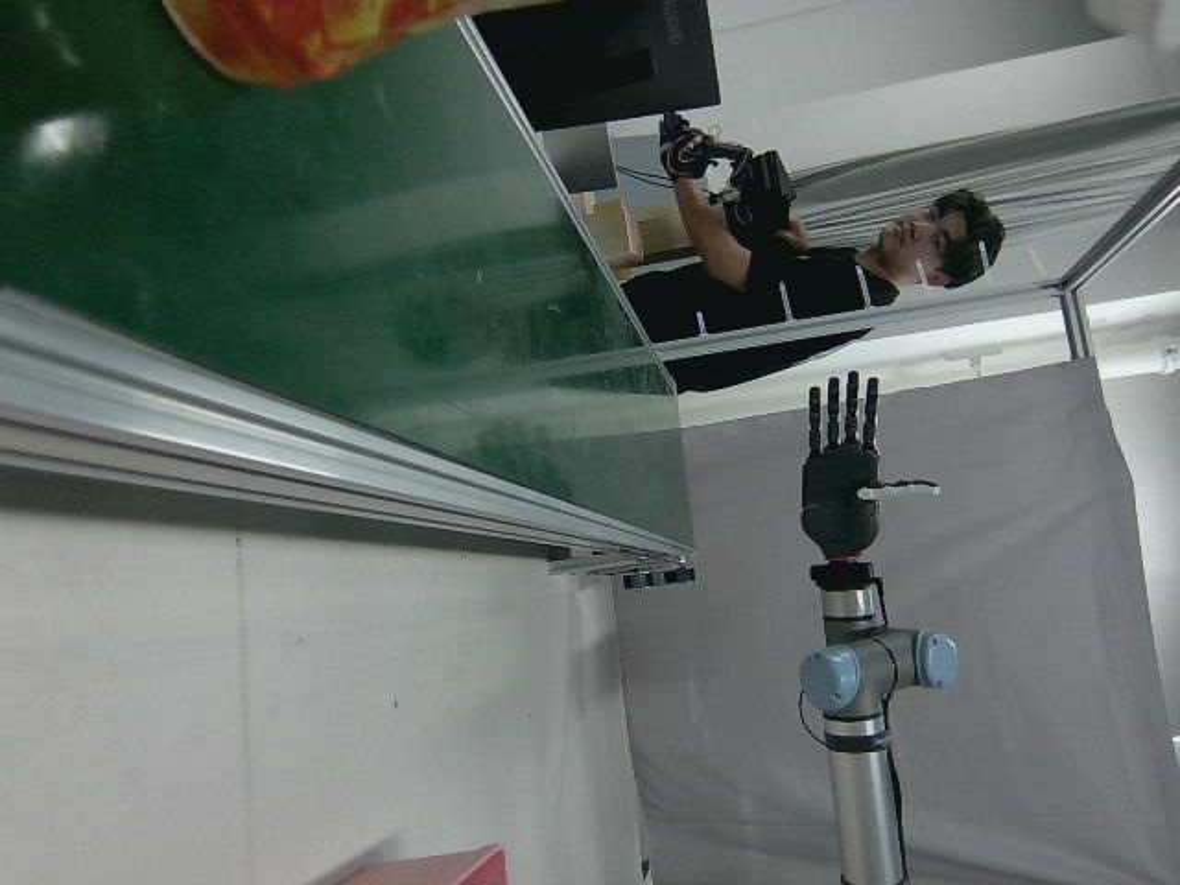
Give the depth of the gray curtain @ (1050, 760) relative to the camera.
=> 145.5 centimetres
